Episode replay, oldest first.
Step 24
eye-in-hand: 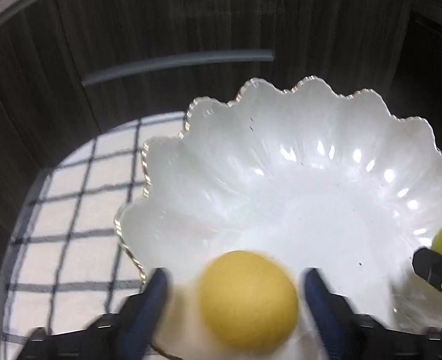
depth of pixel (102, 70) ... 64.9 centimetres.
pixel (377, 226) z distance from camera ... 18.6 centimetres.
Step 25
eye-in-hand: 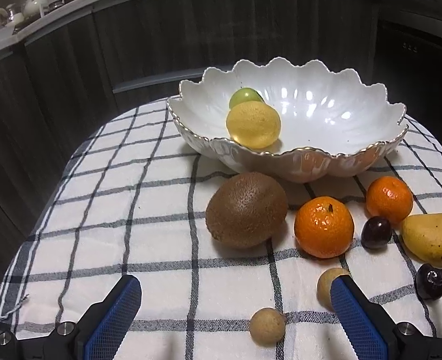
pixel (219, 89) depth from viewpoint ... 36.5 centimetres.
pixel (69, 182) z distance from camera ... 29.5 centimetres.
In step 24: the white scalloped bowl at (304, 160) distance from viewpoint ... 24.0 centimetres.
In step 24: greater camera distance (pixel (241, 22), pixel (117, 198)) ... Pixel (241, 22).
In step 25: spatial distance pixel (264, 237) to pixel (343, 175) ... 10.2 centimetres.
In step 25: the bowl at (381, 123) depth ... 26.3 centimetres.
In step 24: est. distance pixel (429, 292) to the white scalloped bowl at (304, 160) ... 17.3 centimetres.
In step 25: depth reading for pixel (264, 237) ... 17.2 centimetres.
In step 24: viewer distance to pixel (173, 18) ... 55.5 centimetres.
